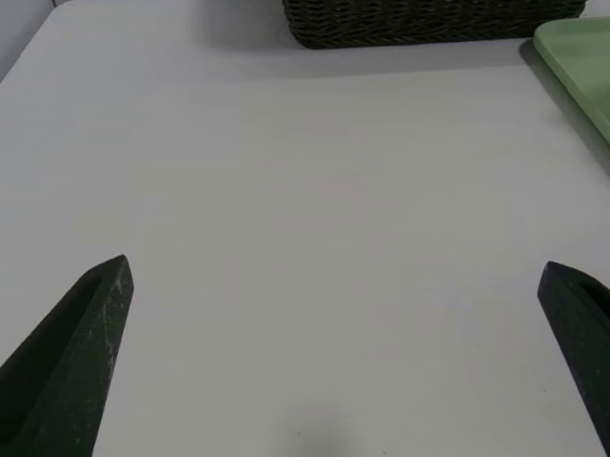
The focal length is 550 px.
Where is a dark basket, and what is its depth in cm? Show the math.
Pixel: (346, 12)
Opposite edges: (286, 13), (578, 13)
Size in pixels = 578 - 286 = 292 px
True size: about 23.4 cm
Depth = focal length * true size / size in pixels = 550 * 23.4 / 292 = 44.1 cm
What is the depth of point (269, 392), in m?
0.228
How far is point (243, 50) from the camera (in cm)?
46.3
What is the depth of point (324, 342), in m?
0.245
